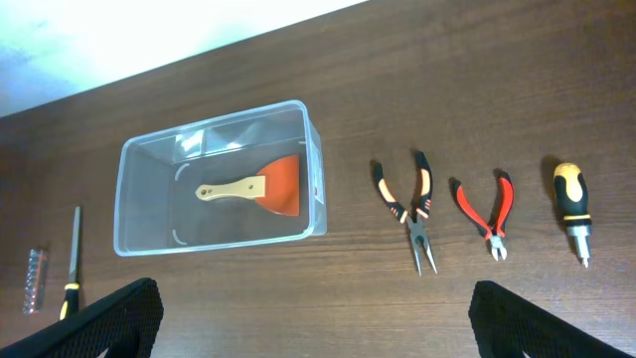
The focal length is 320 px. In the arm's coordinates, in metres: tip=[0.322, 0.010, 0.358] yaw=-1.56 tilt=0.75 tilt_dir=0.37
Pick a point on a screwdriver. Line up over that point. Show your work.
Screwdriver: pixel (570, 188)
Going straight down, the gripper lands at: (399, 272)
Gap right in the image ≈ 0.202 m
Gap up in the image ≈ 0.097 m
Image right, in the arm's axes = (cos(yaw), sin(yaw)) = (cos(-1.56), sin(-1.56)) = (0.011, -1.000)
Image up, in the arm's axes = (-sin(yaw), cos(yaw)) = (1.000, 0.011)
Move = gap right × image right + gap up × image up = 0.202 × (0.011, -1.000) + 0.097 × (1.000, 0.011) = (0.099, -0.201) m
New position = tip + move = (0.322, 0.010) + (0.099, -0.201) = (0.421, -0.191) m
Distance to move = √(0.099² + (-0.201)²) = 0.224 m
Lined up to begin with (within 0.02 m)? 0.224 ≥ 0.02, so no
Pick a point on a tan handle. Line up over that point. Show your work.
Tan handle: pixel (248, 188)
Going straight down, the gripper lands at: (399, 272)
Gap right in the image ≈ -0.226 m
Gap up in the image ≈ 0.126 m
Image right, in the arm's axes = (cos(yaw), sin(yaw)) = (cos(-1.56), sin(-1.56)) = (0.011, -1.000)
Image up, in the arm's axes = (-sin(yaw), cos(yaw)) = (1.000, 0.011)
Move = gap right × image right + gap up × image up = -0.226 × (0.011, -1.000) + 0.126 × (1.000, 0.011) = (0.124, 0.227) m
New position = tip + move = (0.322, 0.010) + (0.124, 0.227) = (0.446, 0.237) m
Distance to move = √(0.124² + 0.227²) = 0.259 m
Lined up to begin with (within 0.02 m)? 0.259 ≥ 0.02, so no
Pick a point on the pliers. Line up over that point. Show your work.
Pliers: pixel (422, 203)
Going straight down, the gripper lands at: (399, 272)
Gap right in the image ≈ 0.037 m
Gap up in the image ≈ 0.091 m
Image right, in the arm's axes = (cos(yaw), sin(yaw)) = (cos(-1.56), sin(-1.56)) = (0.011, -1.000)
Image up, in the arm's axes = (-sin(yaw), cos(yaw)) = (1.000, 0.011)
Move = gap right × image right + gap up × image up = 0.037 × (0.011, -1.000) + 0.091 × (1.000, 0.011) = (0.091, -0.036) m
New position = tip + move = (0.322, 0.010) + (0.091, -0.036) = (0.413, -0.026) m
Distance to move = √(0.091² + (-0.036)²) = 0.098 m
Lined up to begin with (within 0.02 m)? 0.098 ≥ 0.02, so no
